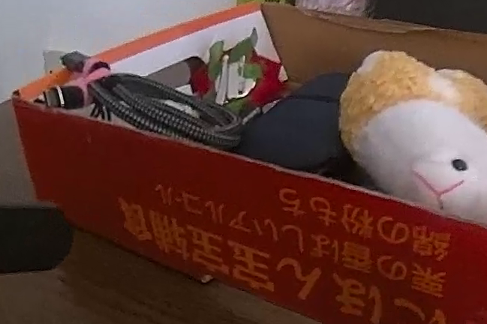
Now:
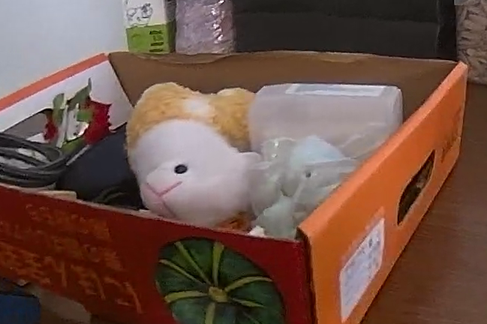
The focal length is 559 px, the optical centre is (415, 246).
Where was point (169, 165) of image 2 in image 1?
[443, 157]
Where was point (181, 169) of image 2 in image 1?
[459, 164]
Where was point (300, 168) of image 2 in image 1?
out of view
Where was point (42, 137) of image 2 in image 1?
[190, 90]
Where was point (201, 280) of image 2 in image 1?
out of view
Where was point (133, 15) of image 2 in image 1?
out of view
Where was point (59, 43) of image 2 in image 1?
out of view
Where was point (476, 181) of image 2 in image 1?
out of view
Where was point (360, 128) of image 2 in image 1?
out of view
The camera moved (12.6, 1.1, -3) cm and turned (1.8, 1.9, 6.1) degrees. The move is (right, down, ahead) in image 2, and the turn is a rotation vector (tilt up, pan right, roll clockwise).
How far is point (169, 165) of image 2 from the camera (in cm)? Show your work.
In image 1: (443, 157)
Lens distortion: too large to triangulate
Depth by eye ≈ 26.5 cm
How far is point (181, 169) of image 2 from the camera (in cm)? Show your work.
In image 1: (459, 164)
Lens distortion: too large to triangulate
Depth by eye ≈ 26.3 cm
